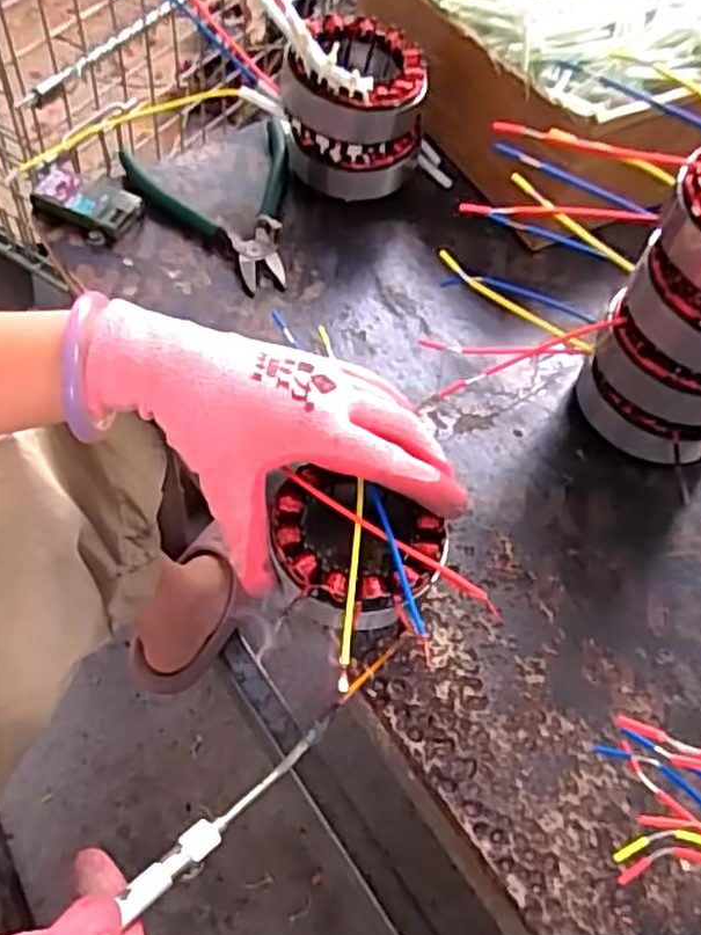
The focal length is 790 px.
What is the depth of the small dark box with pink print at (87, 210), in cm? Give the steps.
Endpoints: (36, 180), (134, 225)
Real span ~ 7.1 cm
Apparent span = sqrt((134 - 36)**2 + (225 - 180)**2) = 108 px
Depth = focal length * real span / apparent span = 790 * 7.1 / 108 = 51.9 cm
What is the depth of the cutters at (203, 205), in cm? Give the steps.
Endpoints: (250, 124), (250, 296)
Real span ~ 11.5 cm
Apparent span = 296 - 124 = 172 px
Depth = focal length * real span / apparent span = 790 * 11.5 / 172 = 52.8 cm
